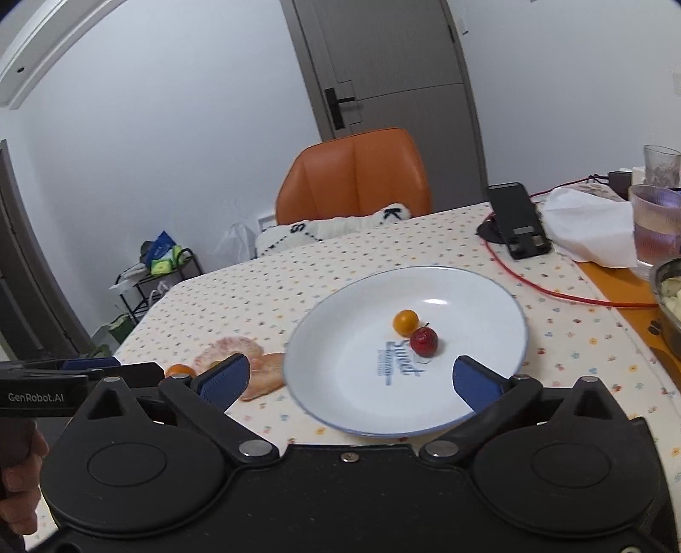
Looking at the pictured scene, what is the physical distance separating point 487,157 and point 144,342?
5.857 feet

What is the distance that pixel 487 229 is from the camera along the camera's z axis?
0.454 m

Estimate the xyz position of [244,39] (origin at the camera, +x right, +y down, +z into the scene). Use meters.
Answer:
(-0.573, -1.322, 1.292)

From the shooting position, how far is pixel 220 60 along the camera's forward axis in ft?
4.397

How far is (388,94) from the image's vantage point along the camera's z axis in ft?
4.828

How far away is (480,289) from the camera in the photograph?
0.929 feet

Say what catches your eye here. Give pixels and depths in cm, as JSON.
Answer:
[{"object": "red stemmed fruit", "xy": [424, 341], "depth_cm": 26.3}, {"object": "small orange fruit", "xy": [404, 321], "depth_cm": 28.7}, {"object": "white plate", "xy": [502, 298], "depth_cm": 25.8}]

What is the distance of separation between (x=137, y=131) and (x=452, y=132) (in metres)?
1.890

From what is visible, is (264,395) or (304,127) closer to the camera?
(264,395)

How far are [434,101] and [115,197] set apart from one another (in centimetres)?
210.0

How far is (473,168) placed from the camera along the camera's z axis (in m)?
1.666

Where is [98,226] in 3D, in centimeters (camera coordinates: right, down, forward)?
(-184.3, -40.3, 176.7)

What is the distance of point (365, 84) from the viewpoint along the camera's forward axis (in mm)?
1445

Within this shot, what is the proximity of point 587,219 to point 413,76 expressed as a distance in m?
1.518

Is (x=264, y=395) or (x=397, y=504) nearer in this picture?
(x=397, y=504)

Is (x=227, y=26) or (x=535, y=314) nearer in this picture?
(x=535, y=314)

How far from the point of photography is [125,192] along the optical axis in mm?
1674

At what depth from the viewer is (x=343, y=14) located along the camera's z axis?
4.064ft
